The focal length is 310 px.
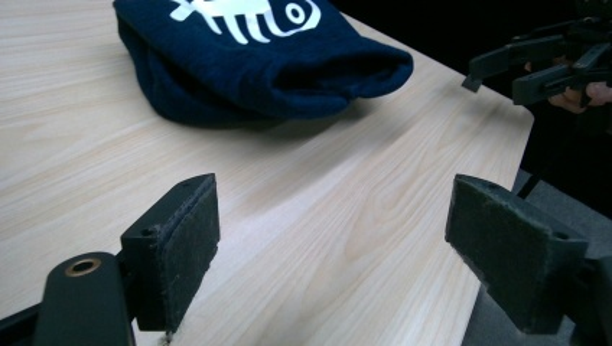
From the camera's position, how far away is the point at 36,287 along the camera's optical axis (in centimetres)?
13.0

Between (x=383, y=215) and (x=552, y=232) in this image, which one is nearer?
(x=552, y=232)

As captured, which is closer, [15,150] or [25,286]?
[25,286]

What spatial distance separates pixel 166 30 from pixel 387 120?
0.19 meters

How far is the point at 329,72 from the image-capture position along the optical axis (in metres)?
0.22

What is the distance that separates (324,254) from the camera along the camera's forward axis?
0.17 m

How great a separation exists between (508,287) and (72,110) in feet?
0.82

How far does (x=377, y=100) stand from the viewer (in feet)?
1.01

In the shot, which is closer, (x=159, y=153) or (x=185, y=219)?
(x=185, y=219)

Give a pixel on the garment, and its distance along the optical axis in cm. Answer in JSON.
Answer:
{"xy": [261, 59], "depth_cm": 19.4}

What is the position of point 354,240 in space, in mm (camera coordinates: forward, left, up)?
(185, -28, -39)

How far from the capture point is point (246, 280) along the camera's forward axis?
15.3 centimetres

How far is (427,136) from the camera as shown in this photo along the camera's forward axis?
28.4 cm

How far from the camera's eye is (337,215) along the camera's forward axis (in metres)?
0.20

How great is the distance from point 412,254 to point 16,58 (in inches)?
12.10

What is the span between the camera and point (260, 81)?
174 mm

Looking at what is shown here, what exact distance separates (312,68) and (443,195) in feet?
0.43

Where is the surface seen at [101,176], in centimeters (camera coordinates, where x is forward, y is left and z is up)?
(17.4, 11.4, -0.2)
